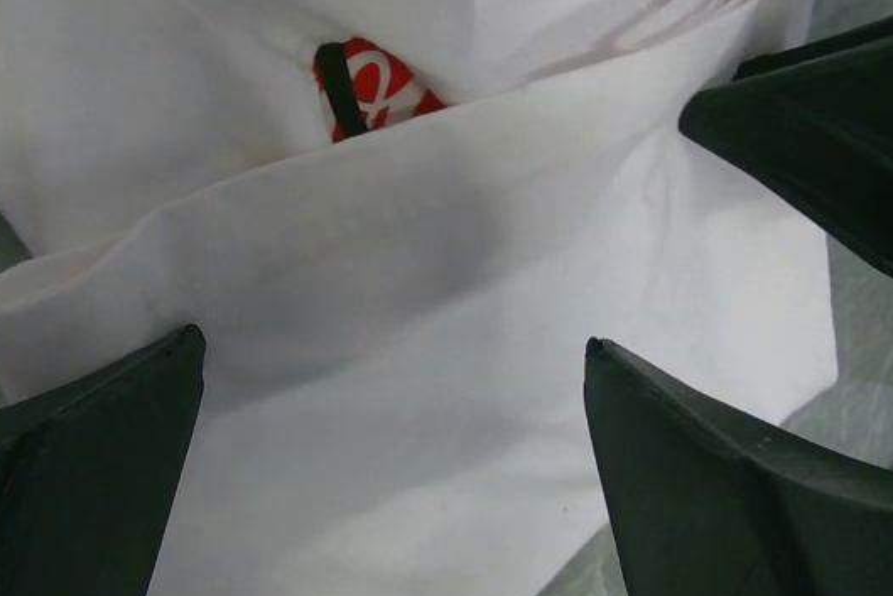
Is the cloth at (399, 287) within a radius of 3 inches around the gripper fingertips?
yes
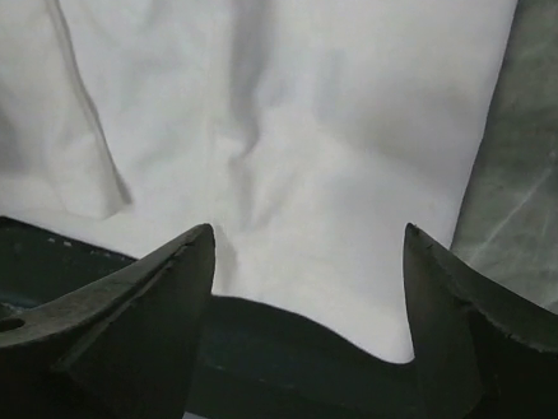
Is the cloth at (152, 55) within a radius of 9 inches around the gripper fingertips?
yes
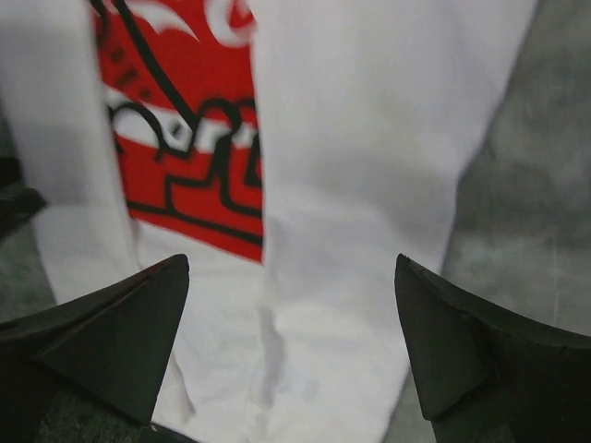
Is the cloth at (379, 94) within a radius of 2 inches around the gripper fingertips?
no
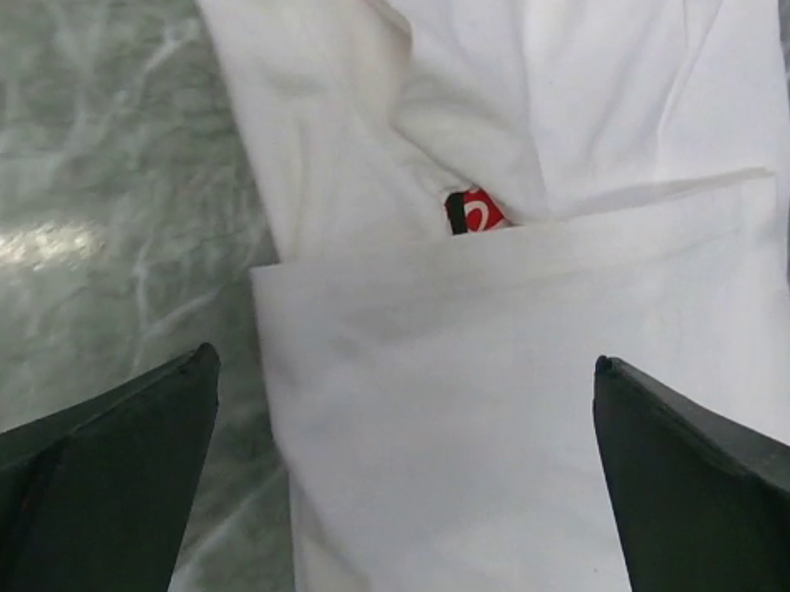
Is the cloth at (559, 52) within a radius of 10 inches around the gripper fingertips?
yes
